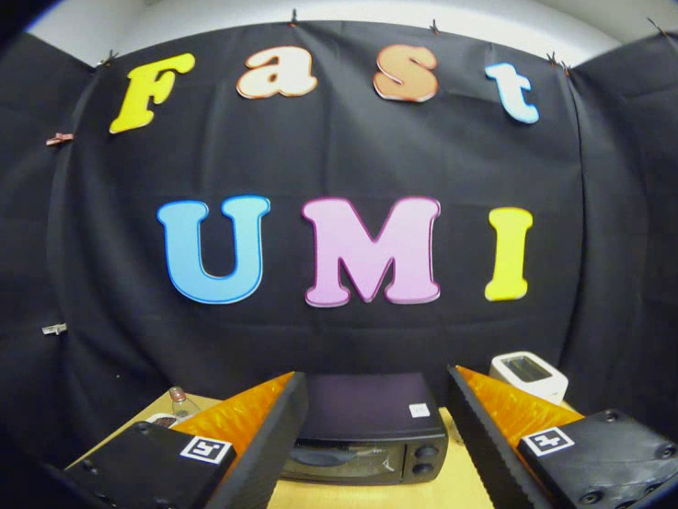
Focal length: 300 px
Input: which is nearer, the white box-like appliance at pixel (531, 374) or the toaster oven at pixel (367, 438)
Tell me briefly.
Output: Going with the toaster oven.
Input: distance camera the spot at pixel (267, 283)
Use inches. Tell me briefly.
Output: Roughly 30 inches.
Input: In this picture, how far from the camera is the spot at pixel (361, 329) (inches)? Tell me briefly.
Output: Approximately 30 inches.
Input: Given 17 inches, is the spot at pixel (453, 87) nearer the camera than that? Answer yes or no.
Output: no
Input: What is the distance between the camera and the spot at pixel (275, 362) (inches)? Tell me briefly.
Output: 30 inches from the camera.
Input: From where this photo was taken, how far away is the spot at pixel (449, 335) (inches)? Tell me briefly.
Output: 30 inches or so.
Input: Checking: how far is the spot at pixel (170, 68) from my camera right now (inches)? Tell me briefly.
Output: Roughly 28 inches from the viewpoint.
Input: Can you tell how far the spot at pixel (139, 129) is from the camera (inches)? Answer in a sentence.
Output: Its depth is about 28 inches.
